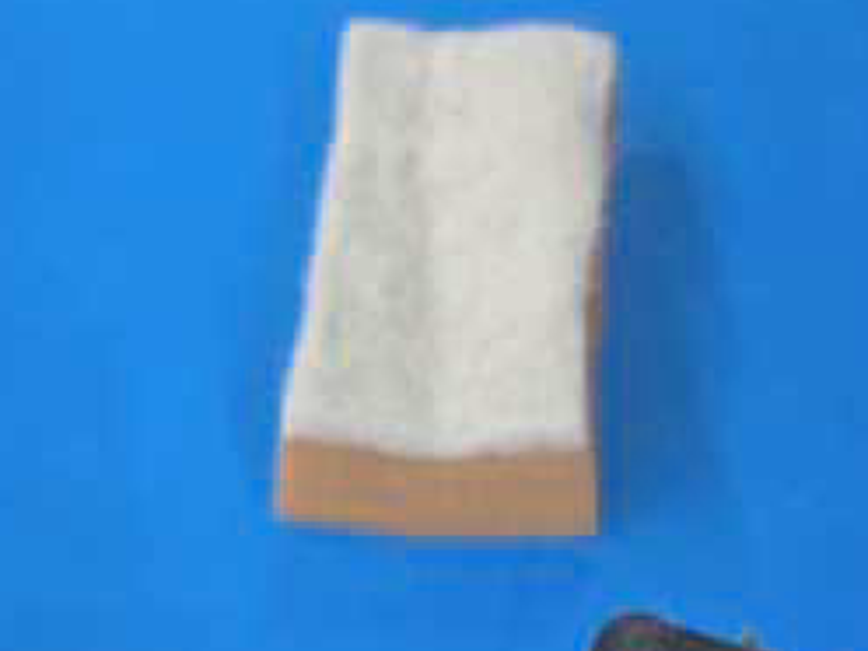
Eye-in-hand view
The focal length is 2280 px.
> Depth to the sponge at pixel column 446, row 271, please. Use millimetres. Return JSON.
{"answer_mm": 421}
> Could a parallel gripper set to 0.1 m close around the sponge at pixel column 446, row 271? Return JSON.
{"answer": true}
